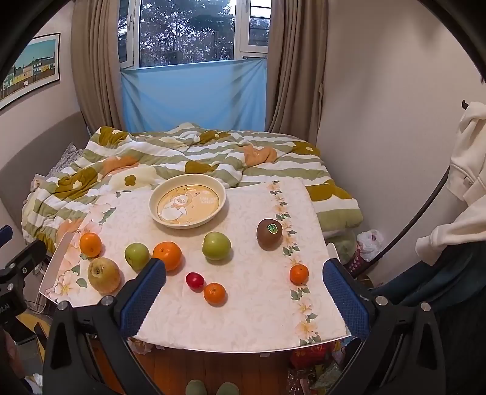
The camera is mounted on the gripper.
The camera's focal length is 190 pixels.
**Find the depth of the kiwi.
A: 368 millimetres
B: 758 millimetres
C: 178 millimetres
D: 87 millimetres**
A

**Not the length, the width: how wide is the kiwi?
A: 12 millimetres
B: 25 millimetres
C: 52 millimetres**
C

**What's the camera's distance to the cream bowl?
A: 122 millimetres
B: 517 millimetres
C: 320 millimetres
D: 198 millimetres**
B

